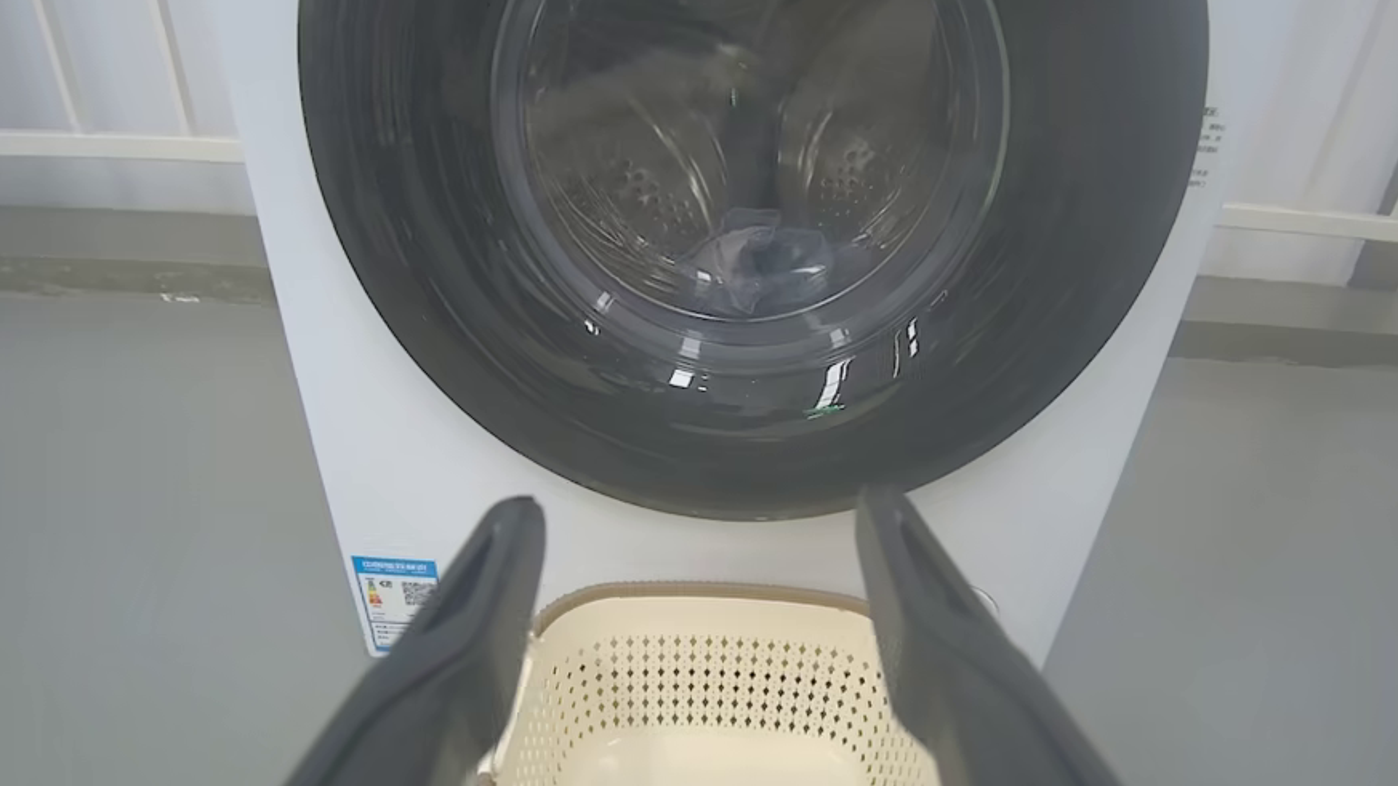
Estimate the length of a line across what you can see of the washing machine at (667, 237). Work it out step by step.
True size ≈ 55.5 cm
Opposite edges: (263, 237), (1205, 237)
Size in the image = 1205 − 263 = 942 px
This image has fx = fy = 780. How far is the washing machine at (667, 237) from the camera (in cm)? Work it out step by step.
Depth = focal length × true size ÷ size in the image = 780 × 55.5 ÷ 942 = 46.0 cm
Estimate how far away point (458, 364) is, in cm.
46.1
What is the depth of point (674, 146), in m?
0.49
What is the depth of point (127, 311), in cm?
115.0
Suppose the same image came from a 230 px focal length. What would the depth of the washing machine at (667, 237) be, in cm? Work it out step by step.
Depth = focal length × true size ÷ size in the image = 230 × 55.5 ÷ 942 = 13.6 cm
